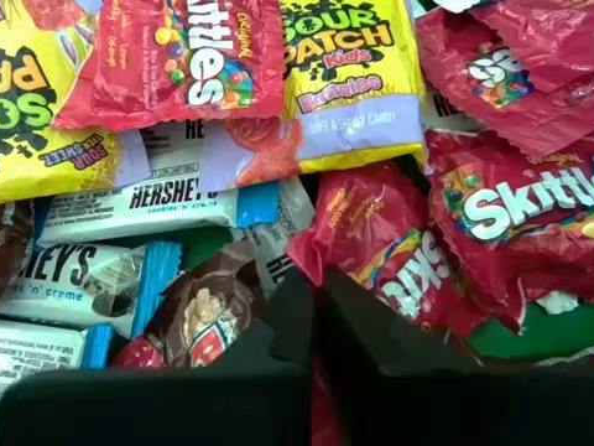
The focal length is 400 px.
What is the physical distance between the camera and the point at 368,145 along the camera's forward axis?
11.2 centimetres

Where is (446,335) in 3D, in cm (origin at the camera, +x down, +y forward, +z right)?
(3.2, 11.7, 4.2)

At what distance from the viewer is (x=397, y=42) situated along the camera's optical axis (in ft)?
0.411

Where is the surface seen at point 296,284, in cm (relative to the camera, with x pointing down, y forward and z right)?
(1.4, 9.2, 0.0)

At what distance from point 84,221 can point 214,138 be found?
51 mm

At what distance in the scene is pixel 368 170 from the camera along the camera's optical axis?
0.120 meters

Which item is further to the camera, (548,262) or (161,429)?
(548,262)

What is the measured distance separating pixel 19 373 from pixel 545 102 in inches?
7.27

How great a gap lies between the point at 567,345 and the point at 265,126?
0.113 meters

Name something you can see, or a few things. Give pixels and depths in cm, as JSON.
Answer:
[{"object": "brown packet", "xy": [201, 319], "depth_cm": 11.5}]

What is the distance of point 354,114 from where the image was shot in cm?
11.5

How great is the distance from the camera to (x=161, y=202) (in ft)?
0.403

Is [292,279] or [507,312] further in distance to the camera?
[507,312]

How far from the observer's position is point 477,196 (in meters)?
0.124

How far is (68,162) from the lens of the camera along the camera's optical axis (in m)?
0.117

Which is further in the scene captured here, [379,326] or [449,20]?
[449,20]

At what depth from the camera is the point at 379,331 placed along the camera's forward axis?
0.070 meters

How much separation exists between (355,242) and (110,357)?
85 millimetres
